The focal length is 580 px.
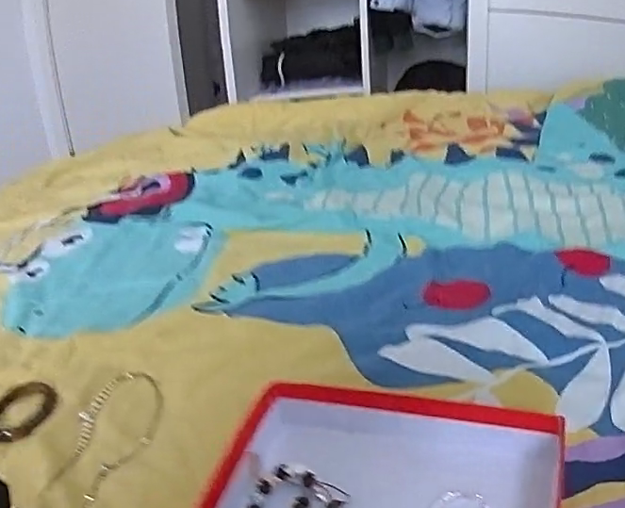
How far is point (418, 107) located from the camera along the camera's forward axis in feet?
3.88

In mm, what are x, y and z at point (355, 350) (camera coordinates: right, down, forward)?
(35, 78, 471)

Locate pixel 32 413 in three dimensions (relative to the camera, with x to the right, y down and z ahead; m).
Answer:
(-0.267, 0.126, 0.486)

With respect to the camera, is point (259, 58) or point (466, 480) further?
point (259, 58)

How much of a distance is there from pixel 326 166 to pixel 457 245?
33.8cm

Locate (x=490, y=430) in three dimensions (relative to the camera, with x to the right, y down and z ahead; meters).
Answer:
(0.114, 0.112, 0.349)

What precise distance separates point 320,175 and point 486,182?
24.1cm

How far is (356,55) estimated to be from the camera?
167.2cm

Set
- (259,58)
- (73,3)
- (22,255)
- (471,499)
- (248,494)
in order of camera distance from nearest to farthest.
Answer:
(471,499) → (248,494) → (22,255) → (259,58) → (73,3)

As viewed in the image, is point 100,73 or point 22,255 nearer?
point 22,255

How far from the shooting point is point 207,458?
397 millimetres

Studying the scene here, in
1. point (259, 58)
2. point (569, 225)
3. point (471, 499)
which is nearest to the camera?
point (471, 499)

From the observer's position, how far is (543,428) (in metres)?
0.33

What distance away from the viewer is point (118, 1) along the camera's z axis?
193.2 centimetres

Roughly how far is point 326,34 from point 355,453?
1.54 metres

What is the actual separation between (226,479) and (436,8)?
4.674 feet

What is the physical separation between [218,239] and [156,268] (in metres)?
0.09

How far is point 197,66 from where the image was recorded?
6.646 feet

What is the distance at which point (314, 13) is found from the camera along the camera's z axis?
192.2cm

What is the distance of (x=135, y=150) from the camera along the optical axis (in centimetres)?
125.1

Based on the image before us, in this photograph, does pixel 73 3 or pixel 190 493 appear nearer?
pixel 190 493

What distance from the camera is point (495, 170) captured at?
79.5cm

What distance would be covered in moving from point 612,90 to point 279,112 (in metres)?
0.66
